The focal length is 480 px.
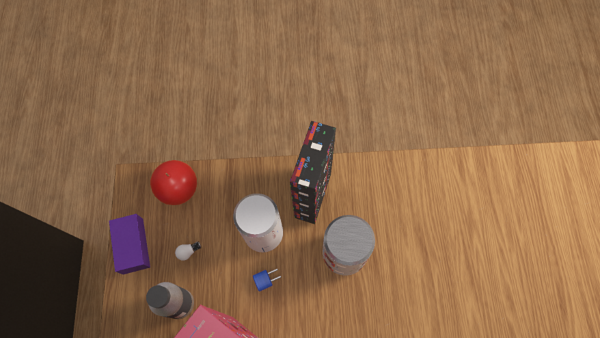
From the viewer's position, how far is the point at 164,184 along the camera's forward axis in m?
0.77

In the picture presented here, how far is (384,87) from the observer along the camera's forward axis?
161.4 centimetres

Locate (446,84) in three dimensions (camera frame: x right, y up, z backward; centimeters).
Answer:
(49.2, 28.3, -161.3)

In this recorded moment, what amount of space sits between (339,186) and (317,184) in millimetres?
206

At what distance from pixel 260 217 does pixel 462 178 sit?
373 millimetres

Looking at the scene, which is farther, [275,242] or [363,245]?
[275,242]

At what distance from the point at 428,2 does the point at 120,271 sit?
4.710ft

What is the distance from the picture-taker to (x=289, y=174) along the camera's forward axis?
84.7 cm

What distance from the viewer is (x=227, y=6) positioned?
174.4 cm

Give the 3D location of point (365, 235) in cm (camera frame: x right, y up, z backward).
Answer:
(9.4, -9.5, -69.5)

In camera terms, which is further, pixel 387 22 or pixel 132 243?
pixel 387 22

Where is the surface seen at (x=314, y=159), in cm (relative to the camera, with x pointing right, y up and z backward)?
(1.9, 1.2, -64.8)

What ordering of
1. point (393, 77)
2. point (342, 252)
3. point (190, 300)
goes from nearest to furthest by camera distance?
point (342, 252) < point (190, 300) < point (393, 77)

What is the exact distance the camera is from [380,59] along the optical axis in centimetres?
165.3

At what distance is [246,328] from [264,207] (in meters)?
0.20

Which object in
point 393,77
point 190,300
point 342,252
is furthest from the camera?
point 393,77

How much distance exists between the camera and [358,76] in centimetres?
163.0

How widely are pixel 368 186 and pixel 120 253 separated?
0.42m

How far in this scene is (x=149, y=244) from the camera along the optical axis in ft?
2.66

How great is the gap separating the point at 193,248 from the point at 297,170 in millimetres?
257

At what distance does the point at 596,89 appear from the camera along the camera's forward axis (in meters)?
1.59

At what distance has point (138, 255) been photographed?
2.521 ft
